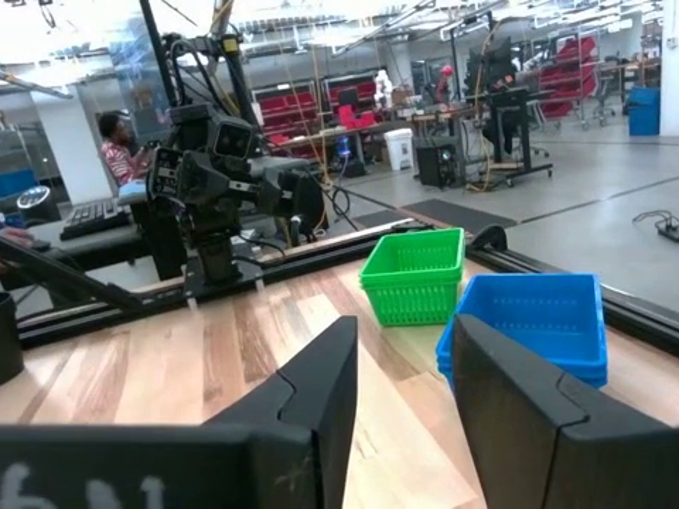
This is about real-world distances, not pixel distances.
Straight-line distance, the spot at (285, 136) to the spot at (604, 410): 441 centimetres.
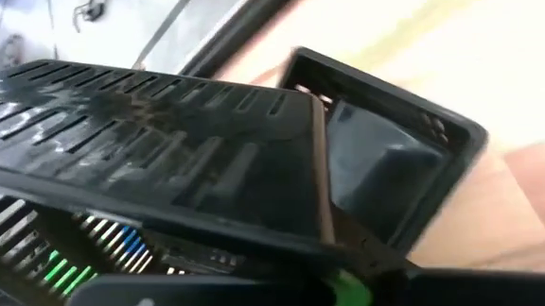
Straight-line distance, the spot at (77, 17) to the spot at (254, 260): 365 centimetres.
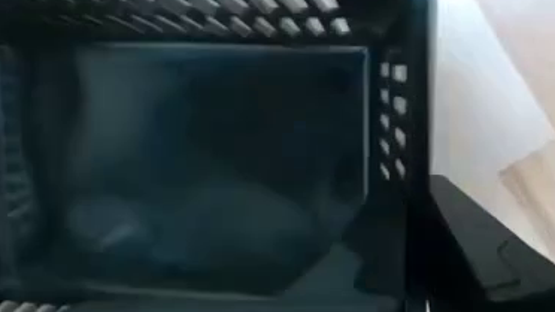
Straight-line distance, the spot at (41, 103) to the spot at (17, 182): 3 centimetres.
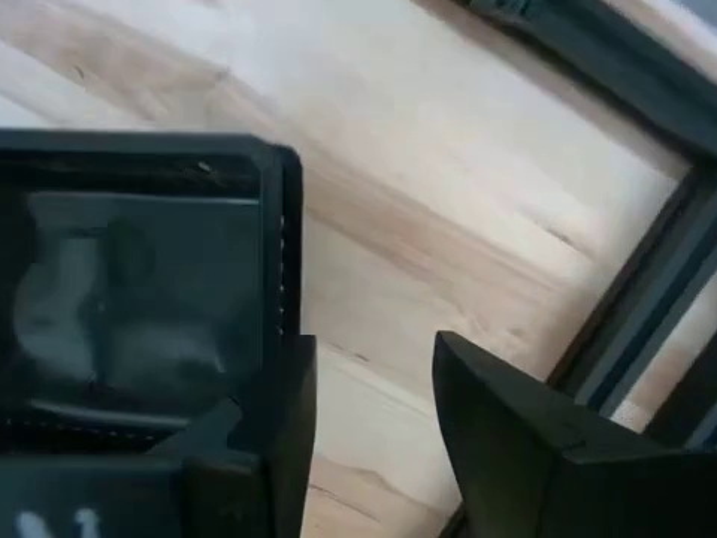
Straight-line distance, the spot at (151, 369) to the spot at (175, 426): 3 centimetres.
